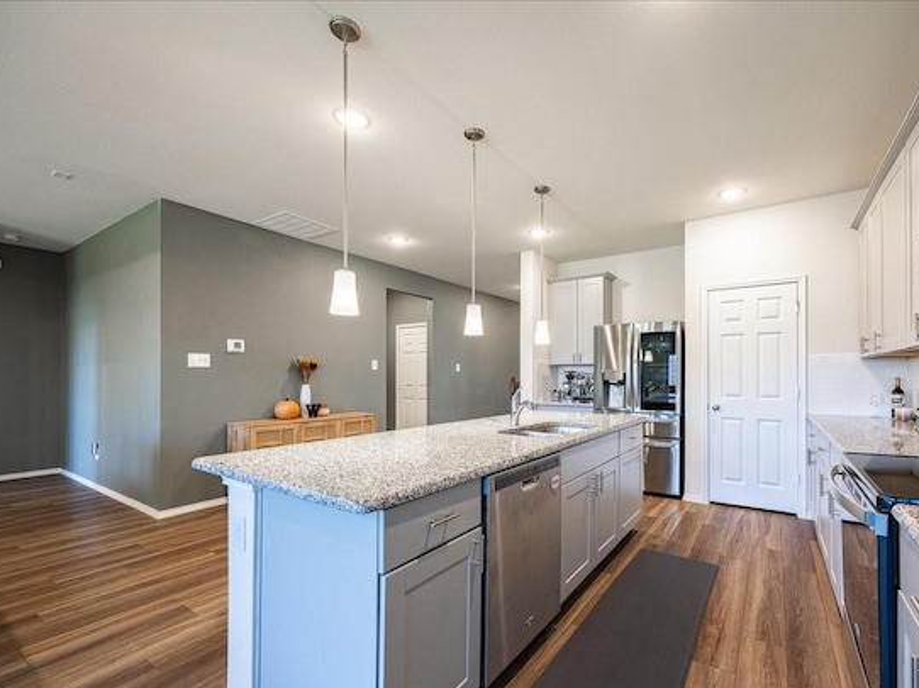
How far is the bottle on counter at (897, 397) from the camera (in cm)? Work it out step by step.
Endpoints: (896, 376), (895, 417)
Real span ≈ 29.7 cm
Span in pixels = √((896 - 895)² + (417 - 376)²) = 41 px
Focal length ≈ 430 px
Depth = focal length · real span / span in pixels = 430 · 29.7 / 41 = 311.5 cm
